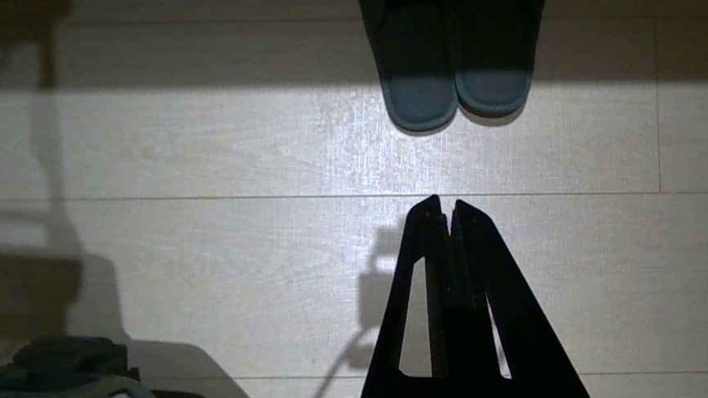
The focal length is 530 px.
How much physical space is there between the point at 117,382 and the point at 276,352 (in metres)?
0.200

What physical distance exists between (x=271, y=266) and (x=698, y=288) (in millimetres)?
465

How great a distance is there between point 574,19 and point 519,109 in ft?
0.388

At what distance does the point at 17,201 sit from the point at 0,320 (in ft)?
0.433

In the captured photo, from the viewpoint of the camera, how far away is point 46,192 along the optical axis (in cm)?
61.1

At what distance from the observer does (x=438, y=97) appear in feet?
1.834

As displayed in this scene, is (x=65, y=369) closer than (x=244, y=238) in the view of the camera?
Yes

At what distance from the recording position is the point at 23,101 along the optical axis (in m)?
0.624

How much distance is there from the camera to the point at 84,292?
0.595m

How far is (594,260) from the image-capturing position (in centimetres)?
54.0

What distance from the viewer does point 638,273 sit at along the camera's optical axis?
1.750 feet

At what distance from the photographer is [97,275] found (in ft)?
1.953

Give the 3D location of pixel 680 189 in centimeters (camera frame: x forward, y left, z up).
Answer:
(53.8, -35.7, 1.1)

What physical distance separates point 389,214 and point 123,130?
1.012 ft

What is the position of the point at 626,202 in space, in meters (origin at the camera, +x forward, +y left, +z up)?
(0.543, -0.296, -0.003)

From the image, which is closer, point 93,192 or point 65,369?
point 65,369

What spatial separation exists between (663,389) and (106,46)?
2.354ft

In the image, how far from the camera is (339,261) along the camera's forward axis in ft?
1.868

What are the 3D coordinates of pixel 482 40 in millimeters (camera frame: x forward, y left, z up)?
(549, -135, 166)

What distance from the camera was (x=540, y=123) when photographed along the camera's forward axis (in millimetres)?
562

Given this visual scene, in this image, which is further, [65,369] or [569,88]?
[569,88]
